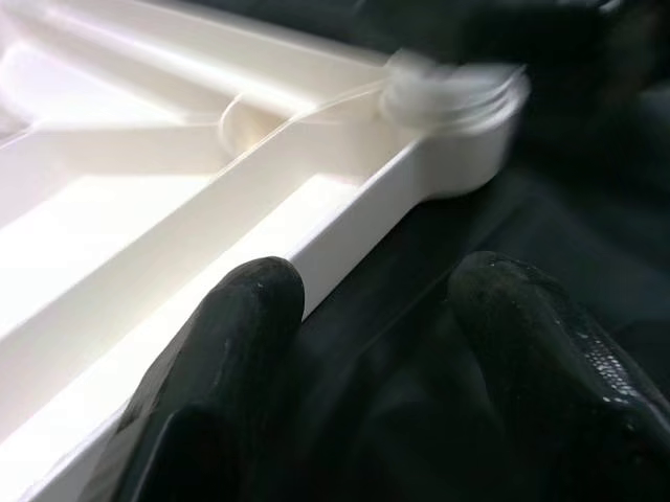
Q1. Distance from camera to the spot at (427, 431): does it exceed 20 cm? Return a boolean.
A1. False

